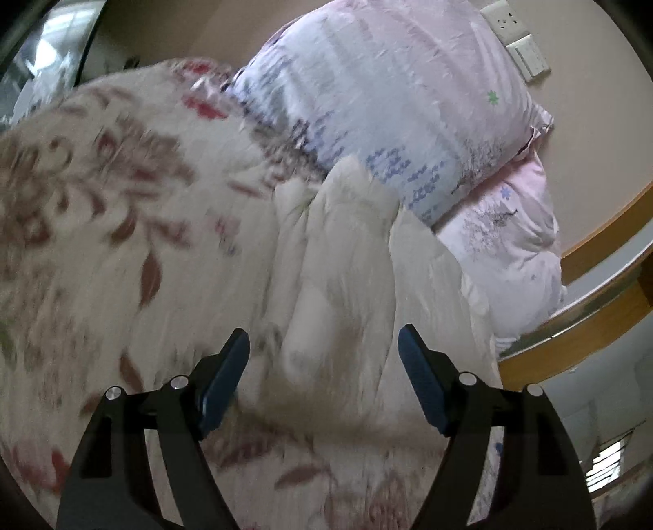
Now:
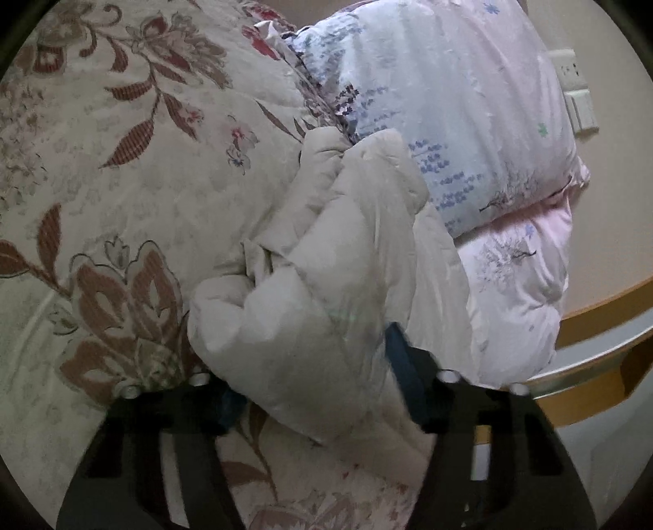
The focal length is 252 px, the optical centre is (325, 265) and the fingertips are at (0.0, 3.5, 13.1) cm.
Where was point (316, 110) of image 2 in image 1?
[276, 156]
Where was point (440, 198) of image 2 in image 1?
[411, 194]
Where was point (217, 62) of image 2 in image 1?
[176, 155]
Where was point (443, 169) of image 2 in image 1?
[407, 169]
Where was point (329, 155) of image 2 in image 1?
[299, 214]
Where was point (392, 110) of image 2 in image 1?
[345, 130]
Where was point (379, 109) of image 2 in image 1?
[333, 133]
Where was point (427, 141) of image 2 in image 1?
[385, 148]
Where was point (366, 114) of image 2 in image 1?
[322, 142]
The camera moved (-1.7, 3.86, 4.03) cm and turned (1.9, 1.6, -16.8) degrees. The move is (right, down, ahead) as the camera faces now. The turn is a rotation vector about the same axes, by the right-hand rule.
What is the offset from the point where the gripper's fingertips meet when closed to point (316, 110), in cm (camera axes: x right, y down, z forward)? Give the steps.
In image 1: (276, 156)
Lens distortion: too large to triangulate
Depth ~ 24.2 cm
Right of the camera ~ -1.0 cm
Down from the camera ~ -17.3 cm
From the fingertips = (right, down, depth) - fingertips = (-1.0, -17.3, 24.2) - (0.0, 3.5, 13.1) = (-1.0, -20.8, 11.1) cm
If I closed now, would that point be between the fingertips? no
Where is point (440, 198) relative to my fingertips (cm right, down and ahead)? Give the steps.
In image 1: (411, 194)
Lens distortion: too large to triangulate
Depth ~ 30.5 cm
Right of the camera ~ 15.5 cm
Down from the camera ~ -9.0 cm
From the fingertips = (right, down, depth) - fingertips = (15.5, -9.0, 30.5) - (0.0, 3.5, 13.1) = (15.5, -12.5, 17.4) cm
If I closed now, would that point be between the fingertips? no
